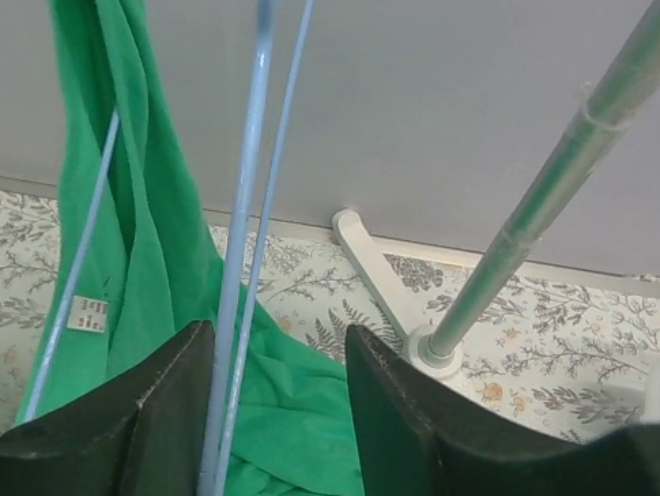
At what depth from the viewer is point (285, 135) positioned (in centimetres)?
52.8

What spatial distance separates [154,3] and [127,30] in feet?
0.73

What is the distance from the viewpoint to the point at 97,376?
0.782 ft

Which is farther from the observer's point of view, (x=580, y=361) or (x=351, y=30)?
(x=580, y=361)

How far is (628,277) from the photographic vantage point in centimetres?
65.0

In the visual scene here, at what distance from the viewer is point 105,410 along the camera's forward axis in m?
0.08

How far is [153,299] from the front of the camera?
0.32 metres

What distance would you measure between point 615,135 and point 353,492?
33.9 centimetres

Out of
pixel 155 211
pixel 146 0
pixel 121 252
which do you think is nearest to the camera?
pixel 121 252

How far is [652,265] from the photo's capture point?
0.64 meters

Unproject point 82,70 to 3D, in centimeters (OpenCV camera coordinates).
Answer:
(-10.9, -7.8, 22.8)

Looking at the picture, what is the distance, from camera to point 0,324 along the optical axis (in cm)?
52.9

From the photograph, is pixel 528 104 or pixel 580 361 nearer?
pixel 528 104

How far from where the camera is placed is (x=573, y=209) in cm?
57.2

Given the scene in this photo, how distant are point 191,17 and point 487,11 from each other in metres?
0.23

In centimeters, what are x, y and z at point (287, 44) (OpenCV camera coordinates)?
(-3.5, -16.7, 44.3)

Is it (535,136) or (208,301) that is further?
(208,301)

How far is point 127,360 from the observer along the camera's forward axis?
289 mm

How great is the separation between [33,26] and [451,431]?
0.52m

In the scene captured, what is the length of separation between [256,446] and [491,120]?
35.1 centimetres

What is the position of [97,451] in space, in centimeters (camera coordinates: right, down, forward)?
(-2.8, 2.4, 6.0)

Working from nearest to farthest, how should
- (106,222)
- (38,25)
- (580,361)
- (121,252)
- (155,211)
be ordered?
(106,222) < (121,252) < (155,211) < (38,25) < (580,361)

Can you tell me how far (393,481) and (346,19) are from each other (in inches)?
15.81
